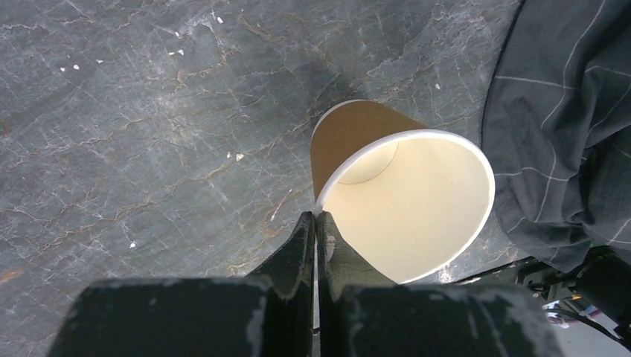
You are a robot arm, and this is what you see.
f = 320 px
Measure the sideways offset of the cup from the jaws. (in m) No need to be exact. Right: 0.06 m.
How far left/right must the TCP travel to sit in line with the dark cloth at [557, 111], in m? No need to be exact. Right: 0.21 m.
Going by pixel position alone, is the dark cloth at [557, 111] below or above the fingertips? Above.
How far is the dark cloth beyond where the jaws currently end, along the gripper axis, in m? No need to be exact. Approximately 0.14 m.
